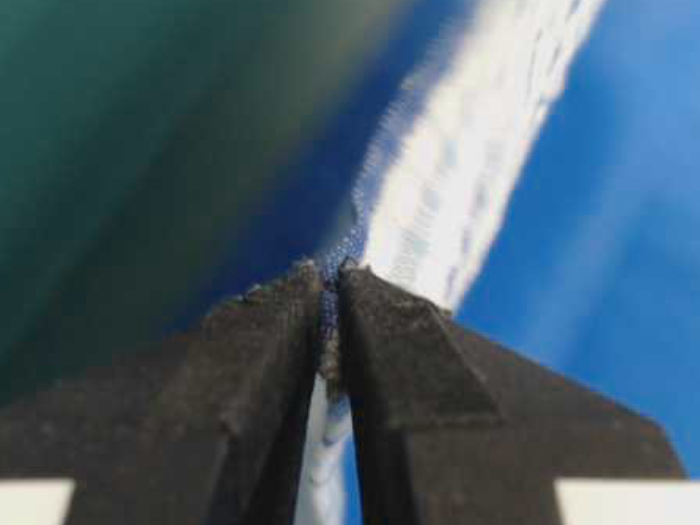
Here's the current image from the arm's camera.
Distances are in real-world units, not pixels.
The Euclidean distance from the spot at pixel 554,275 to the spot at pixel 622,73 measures 120 mm.
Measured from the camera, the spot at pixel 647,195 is 433 mm away.
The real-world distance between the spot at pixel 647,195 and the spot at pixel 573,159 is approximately 37 mm.
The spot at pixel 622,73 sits 473 mm from the camera.
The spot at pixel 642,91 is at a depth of 465 mm.
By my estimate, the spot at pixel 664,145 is 446 mm from the camera.
